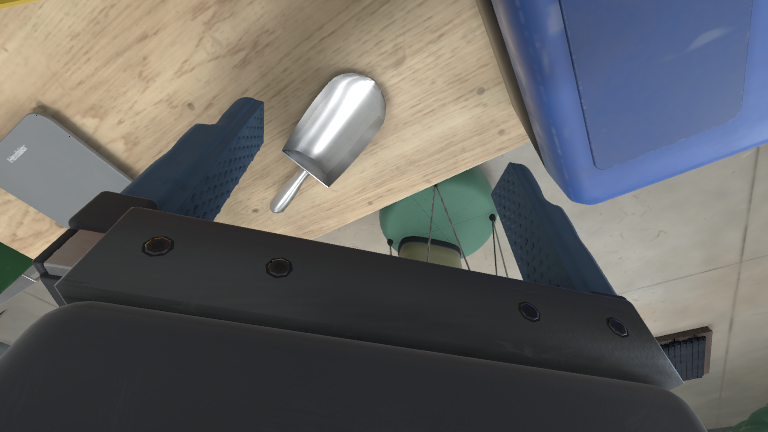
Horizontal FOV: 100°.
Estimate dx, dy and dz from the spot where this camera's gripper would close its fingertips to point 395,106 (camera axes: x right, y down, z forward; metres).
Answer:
(0.012, -0.098, 0.231)

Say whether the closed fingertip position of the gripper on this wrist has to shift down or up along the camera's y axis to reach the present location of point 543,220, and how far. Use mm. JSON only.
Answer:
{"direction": "down", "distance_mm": 31}

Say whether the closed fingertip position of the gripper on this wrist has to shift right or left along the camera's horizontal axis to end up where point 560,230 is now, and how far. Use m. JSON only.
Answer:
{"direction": "right", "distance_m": 0.061}

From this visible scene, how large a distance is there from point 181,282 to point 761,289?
306.2cm

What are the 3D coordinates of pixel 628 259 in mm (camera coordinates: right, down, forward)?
(1382, 246, 1841)

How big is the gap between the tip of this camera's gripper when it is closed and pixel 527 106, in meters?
0.151

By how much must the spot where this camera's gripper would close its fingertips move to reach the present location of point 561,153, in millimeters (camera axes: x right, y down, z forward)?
(119, -13, 72)

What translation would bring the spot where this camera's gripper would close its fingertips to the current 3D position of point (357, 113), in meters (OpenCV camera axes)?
(-0.033, -0.090, 0.231)

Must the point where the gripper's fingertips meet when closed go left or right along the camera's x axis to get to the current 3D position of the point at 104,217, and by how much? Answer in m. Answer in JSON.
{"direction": "left", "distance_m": 0.061}

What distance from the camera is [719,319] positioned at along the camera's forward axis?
2.201m

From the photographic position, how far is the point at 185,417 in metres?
0.039

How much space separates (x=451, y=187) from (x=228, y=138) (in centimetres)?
122.3

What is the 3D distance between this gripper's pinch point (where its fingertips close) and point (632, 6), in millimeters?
141

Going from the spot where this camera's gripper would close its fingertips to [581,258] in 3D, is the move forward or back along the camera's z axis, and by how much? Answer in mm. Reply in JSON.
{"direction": "back", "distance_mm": 44}

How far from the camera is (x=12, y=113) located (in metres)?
0.397

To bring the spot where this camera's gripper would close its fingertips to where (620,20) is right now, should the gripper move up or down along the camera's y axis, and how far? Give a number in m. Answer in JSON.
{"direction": "up", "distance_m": 0.069}

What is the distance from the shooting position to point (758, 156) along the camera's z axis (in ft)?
4.611

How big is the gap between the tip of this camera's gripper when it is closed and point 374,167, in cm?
28.8

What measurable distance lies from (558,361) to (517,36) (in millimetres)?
188

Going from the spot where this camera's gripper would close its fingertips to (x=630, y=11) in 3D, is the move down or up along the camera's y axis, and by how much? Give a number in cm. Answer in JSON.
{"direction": "up", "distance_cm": 7.2}
